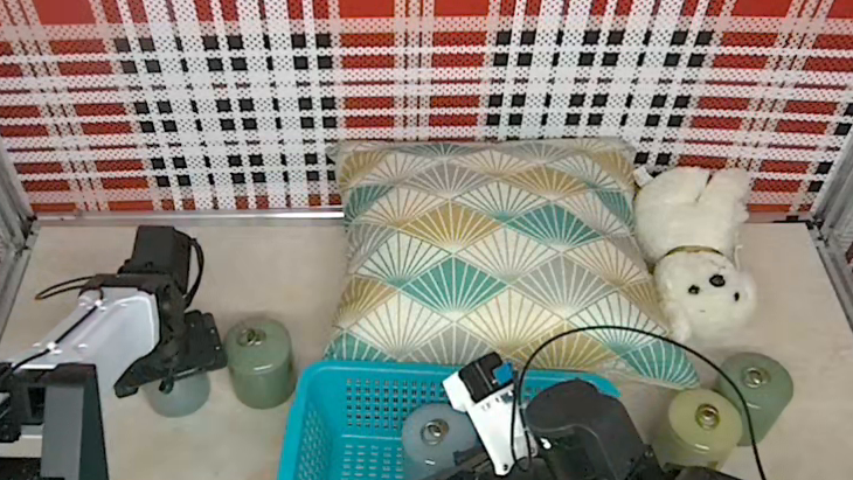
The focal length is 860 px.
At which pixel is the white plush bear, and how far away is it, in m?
(691, 225), 1.103 m
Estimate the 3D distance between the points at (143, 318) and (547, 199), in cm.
51.6
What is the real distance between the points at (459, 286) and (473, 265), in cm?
3.0
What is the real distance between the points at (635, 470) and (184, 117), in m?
0.81
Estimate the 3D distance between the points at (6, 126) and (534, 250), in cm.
73.2
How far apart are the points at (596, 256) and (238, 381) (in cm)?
44.3
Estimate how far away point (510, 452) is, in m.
0.66
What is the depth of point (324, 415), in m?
0.96
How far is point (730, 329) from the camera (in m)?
1.07
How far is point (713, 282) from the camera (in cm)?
104.4
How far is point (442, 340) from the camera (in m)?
0.95
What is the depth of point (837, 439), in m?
1.01
